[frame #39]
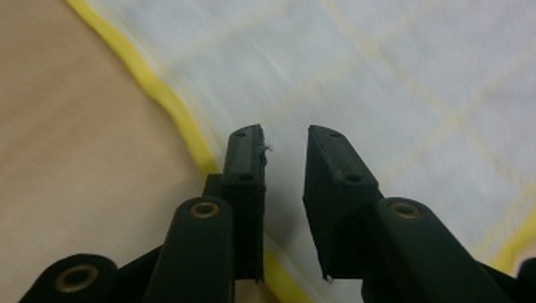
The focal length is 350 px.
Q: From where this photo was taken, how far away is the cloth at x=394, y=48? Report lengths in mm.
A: 155 mm.
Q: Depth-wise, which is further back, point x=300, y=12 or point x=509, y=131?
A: Point x=300, y=12.
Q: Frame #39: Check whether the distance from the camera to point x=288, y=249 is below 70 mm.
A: No.
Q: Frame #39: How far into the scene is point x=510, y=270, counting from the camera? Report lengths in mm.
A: 116 mm.
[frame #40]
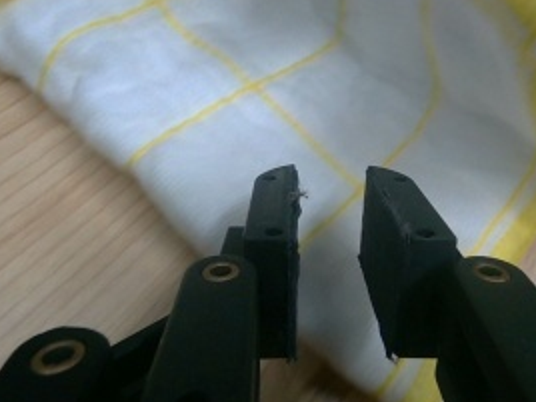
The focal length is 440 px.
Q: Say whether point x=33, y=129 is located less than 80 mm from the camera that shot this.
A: No.
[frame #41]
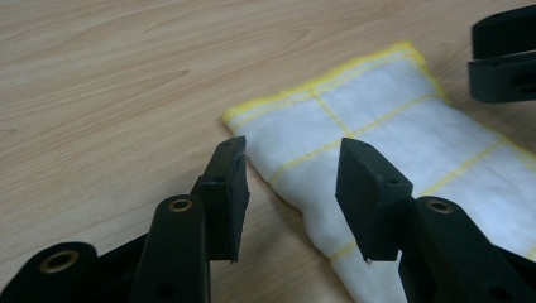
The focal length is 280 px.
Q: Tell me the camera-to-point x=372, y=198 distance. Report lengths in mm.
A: 75 mm.
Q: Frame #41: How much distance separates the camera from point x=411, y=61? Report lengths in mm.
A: 201 mm.
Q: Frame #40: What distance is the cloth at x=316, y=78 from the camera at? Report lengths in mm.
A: 153 mm.
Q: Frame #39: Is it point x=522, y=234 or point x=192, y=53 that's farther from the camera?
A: Point x=192, y=53.
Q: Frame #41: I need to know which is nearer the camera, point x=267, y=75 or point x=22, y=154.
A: Point x=22, y=154.
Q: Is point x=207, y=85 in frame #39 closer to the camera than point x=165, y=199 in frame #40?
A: No.
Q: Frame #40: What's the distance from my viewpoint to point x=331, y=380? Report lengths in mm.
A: 106 mm.
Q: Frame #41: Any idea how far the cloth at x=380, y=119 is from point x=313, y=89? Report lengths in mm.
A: 45 mm.
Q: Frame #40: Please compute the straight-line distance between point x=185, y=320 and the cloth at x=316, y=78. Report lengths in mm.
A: 113 mm.
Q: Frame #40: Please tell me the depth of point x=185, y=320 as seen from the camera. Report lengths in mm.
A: 61 mm.
